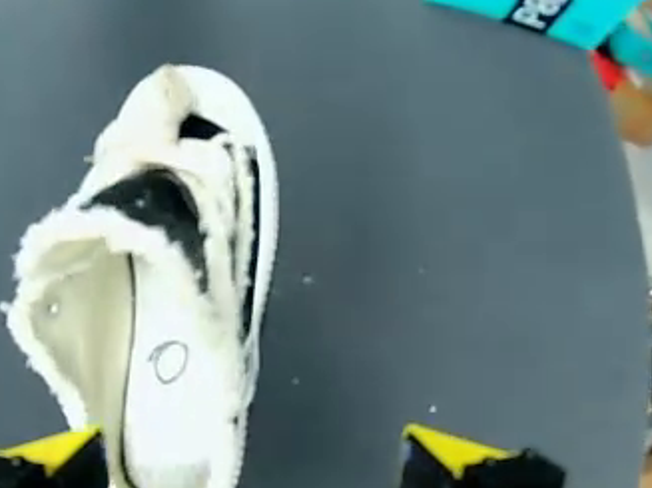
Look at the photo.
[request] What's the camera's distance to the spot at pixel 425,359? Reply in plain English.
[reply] It's 9.9 in away.
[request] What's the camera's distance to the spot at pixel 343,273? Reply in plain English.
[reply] It's 10.0 in away.
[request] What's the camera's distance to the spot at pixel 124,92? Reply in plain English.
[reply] It's 10.2 in away.
